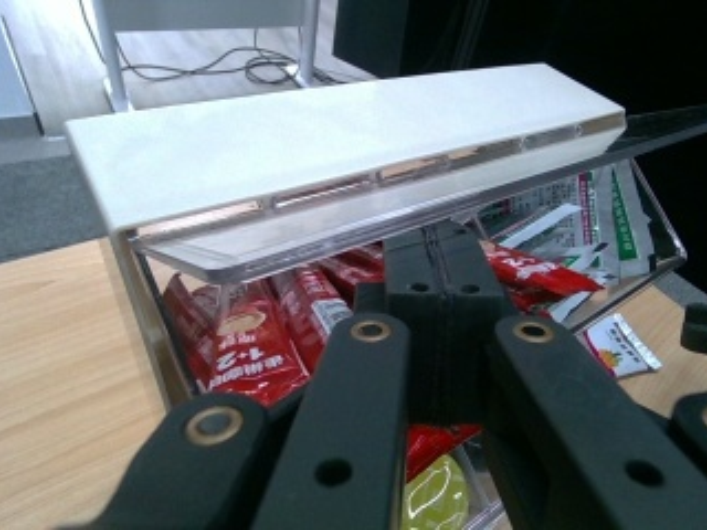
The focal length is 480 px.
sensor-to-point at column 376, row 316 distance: 8 cm
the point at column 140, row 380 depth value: 38 cm
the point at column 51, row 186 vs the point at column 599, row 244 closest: the point at column 599, row 244
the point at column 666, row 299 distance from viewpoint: 53 cm
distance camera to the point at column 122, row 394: 37 cm
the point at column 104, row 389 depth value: 37 cm
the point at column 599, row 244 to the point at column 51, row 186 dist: 157 cm
